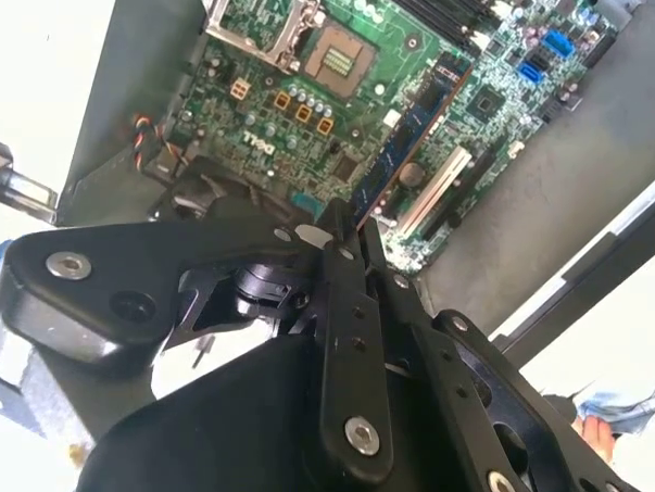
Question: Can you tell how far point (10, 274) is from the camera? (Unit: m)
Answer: 0.065 meters

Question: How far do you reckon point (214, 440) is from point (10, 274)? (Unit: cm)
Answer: 4.0 centimeters

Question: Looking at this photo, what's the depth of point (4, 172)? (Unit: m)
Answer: 0.199 meters

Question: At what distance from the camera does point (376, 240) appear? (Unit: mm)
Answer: 143 millimeters

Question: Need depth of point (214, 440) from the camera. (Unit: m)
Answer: 0.060 meters

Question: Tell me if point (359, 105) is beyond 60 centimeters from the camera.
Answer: No

